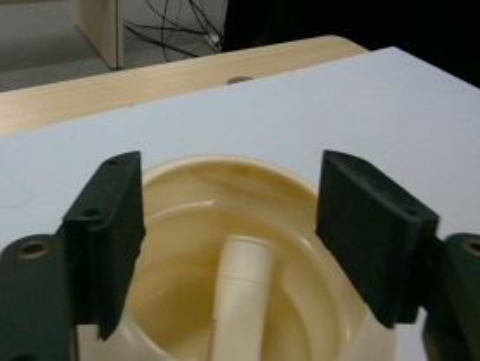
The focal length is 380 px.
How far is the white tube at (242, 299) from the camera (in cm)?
15.6
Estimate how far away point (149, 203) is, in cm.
14.8
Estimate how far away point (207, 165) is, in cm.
15.3
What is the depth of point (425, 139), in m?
0.361
